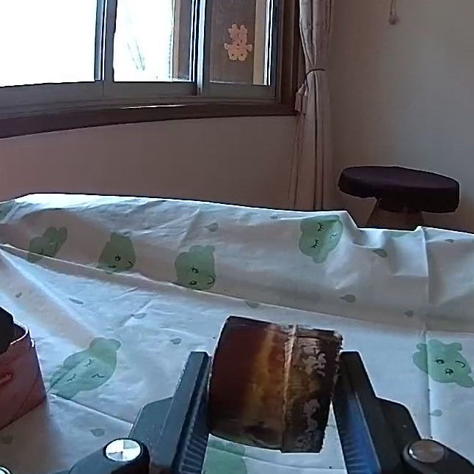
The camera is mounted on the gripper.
Operator: How far is the dark chunk from where the picture was taken?
Robot: 100 millimetres
Operator: Is the dark chunk's width under 13 millimetres? (Y/N)
Robot: N
